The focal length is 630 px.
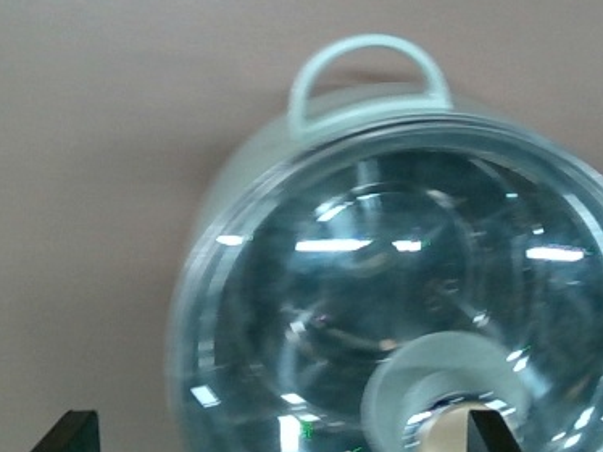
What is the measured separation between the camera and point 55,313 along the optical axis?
0.425 m

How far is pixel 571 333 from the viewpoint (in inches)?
13.94

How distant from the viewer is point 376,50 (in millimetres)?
386

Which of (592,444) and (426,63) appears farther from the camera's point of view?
(592,444)

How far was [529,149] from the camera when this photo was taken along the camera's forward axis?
277 mm

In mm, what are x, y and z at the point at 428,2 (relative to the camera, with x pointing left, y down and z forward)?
(-79, -140, 380)

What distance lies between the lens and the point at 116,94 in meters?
0.385

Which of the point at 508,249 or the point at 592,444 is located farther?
the point at 508,249

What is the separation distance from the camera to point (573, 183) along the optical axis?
288 mm

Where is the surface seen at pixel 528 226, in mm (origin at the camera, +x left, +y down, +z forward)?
(-135, 0, 367)

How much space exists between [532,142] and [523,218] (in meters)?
0.101

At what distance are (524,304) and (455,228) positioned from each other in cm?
6.2

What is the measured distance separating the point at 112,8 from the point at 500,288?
0.964 feet

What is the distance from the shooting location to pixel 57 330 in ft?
1.405

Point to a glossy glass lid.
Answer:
(434, 326)

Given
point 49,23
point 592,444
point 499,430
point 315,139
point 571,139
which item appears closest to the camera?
point 499,430

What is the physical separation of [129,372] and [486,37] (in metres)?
0.327

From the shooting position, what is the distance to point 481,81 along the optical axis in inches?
15.60
